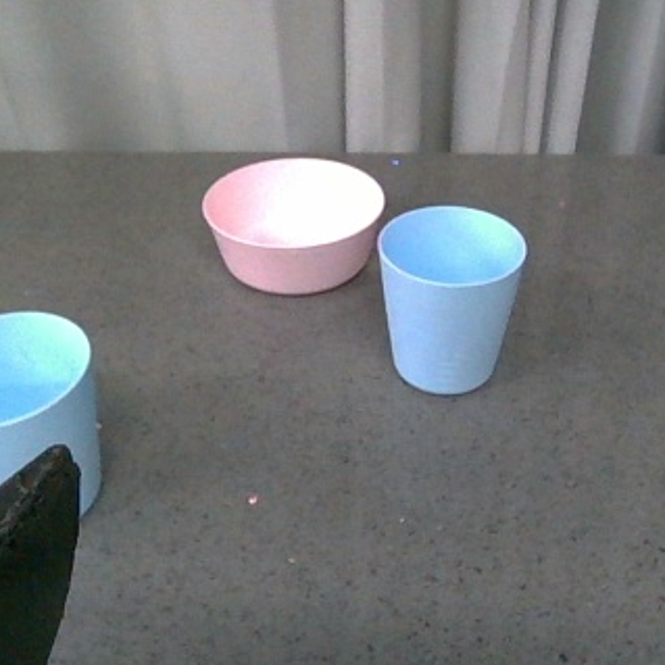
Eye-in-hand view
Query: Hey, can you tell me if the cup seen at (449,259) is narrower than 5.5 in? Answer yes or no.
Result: yes
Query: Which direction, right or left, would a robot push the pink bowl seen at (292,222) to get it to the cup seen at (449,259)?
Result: right
